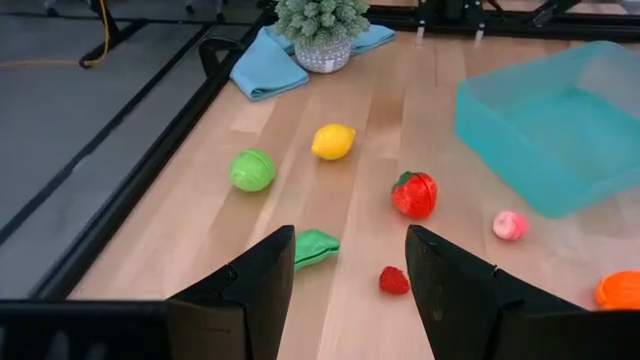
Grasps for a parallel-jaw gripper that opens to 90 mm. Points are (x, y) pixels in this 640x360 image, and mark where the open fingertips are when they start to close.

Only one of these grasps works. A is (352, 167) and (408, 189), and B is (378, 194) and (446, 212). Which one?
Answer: B

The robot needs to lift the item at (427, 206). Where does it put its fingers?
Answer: [[378, 216], [445, 189]]

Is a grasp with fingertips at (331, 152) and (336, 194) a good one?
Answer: No

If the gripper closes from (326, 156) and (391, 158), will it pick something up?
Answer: No

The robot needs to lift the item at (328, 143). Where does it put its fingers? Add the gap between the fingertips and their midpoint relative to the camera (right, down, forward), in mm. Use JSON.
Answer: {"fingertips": [[306, 161], [361, 139]], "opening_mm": 80, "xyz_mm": [15, -41, 403]}

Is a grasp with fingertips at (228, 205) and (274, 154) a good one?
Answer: Yes

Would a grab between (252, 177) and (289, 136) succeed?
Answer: No

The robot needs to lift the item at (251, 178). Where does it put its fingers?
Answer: [[224, 187], [284, 170]]

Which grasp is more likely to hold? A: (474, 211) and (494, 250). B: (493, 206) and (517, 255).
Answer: B

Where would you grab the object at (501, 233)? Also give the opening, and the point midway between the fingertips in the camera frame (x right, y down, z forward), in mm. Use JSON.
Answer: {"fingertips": [[483, 216], [532, 244]], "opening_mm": 50, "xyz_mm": [185, 47, 323]}

